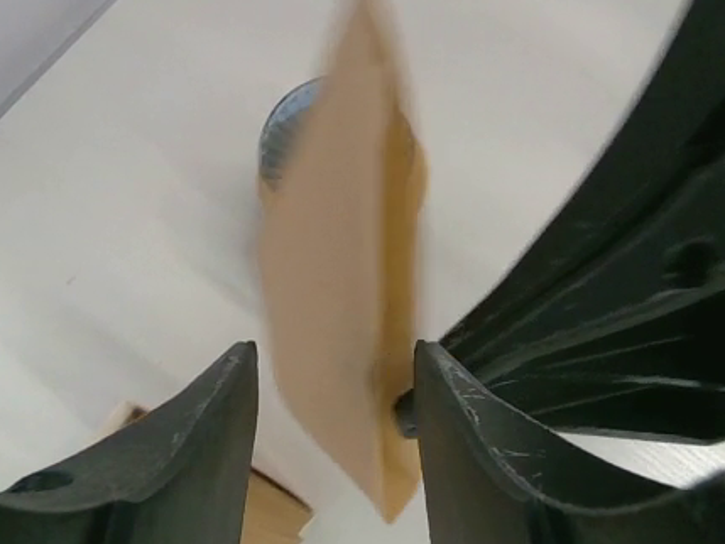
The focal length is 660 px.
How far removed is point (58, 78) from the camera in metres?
0.633

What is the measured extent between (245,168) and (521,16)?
0.956 feet

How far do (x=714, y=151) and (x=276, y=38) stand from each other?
568 millimetres

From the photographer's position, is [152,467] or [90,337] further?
[90,337]

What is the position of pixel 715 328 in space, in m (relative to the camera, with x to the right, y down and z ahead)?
(0.077, 0.012, 0.146)

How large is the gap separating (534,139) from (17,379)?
486mm

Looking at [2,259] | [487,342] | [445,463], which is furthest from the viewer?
[2,259]

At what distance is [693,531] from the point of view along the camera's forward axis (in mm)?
40

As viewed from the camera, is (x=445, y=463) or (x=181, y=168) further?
(x=181, y=168)

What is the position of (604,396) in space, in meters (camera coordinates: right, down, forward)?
(0.059, 0.030, 0.162)

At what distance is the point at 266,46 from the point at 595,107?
307 millimetres

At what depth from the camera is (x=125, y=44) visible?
639mm

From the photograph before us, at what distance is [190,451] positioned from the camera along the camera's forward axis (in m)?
0.085

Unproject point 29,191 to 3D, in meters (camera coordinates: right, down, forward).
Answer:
(-0.307, -0.074, 0.597)

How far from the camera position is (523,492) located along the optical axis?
6.8cm

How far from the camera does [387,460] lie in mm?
178

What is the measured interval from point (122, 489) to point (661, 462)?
0.502 m

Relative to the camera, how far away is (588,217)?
0.137 m

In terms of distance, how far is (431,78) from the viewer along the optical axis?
1.978ft

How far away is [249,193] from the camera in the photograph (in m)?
0.580

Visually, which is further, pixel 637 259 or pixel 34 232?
pixel 34 232

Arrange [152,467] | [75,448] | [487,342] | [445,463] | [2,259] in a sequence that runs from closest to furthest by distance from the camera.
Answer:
1. [152,467]
2. [445,463]
3. [487,342]
4. [75,448]
5. [2,259]

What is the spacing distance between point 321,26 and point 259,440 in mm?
386
